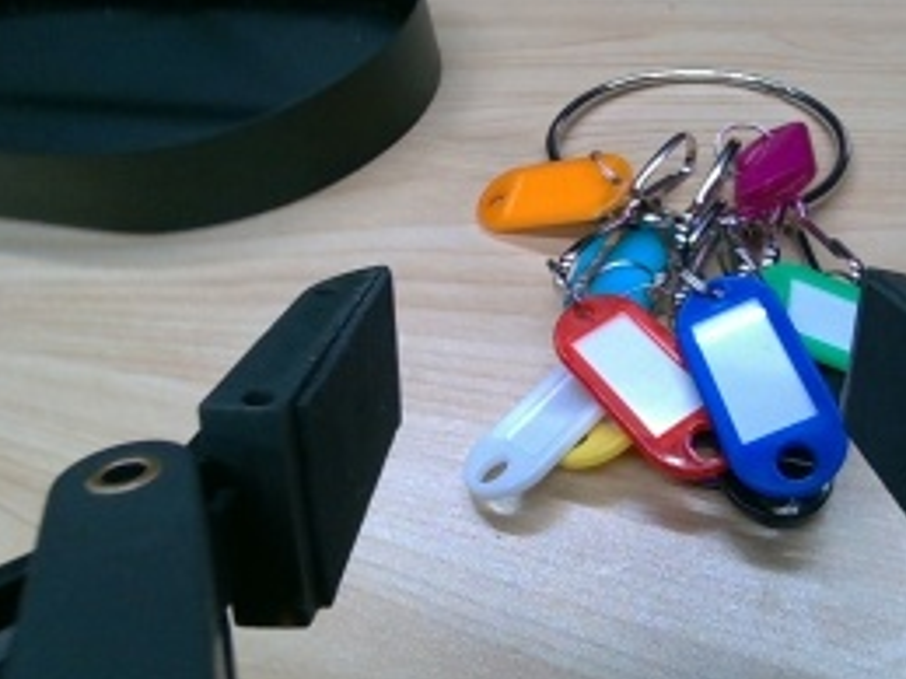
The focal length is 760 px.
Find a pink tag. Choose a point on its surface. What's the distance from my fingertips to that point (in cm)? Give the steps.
Where the fingertips would meet: pixel (622, 338), depth ≈ 11.2 cm
Pink tag: pixel (778, 162), depth ≈ 19.8 cm
Forward = object depth - fingertip depth = 19.8 - 11.2 = 8.6 cm
Right of the fingertips ≈ 4.8 cm
Down from the fingertips ≈ -4.1 cm
Straight-line distance = √(forward² + right² + down²) = √(8.6² + 4.8² + (-4.1)²) = 10.7 cm
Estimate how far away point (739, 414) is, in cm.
14.0
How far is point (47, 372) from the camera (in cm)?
19.4
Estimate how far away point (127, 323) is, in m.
0.203
